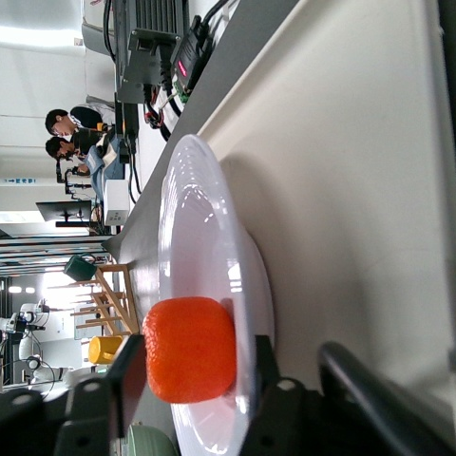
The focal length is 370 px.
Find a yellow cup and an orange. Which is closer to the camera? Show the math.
Yellow cup: at (104, 346), depth ≈ 89.6 cm
Orange: at (188, 332), depth ≈ 22.2 cm
Comparison: 22.2 < 89.6
Answer: orange
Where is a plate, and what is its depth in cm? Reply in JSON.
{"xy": [209, 258], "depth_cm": 28.3}
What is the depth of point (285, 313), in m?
0.182
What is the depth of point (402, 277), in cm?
11.3
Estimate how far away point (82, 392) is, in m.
0.113
